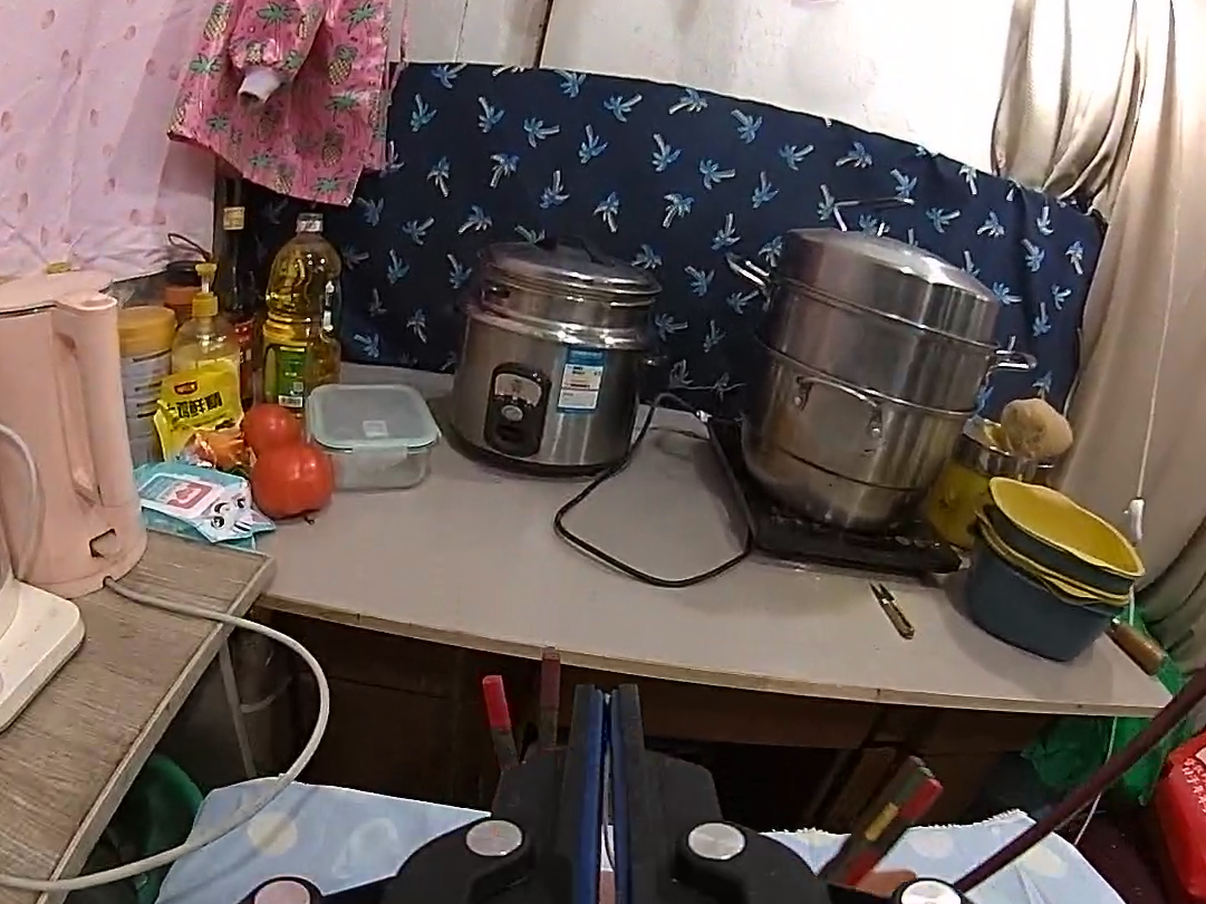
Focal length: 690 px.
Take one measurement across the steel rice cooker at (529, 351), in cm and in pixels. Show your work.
Real size: about 21.7 cm
Edges: (464, 335), (638, 378)
Apparent size = sqrt((638 - 464)^2 + (378 - 335)^2) = 179 px
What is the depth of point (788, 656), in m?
0.618
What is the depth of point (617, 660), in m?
0.575
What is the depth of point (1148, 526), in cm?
95.6
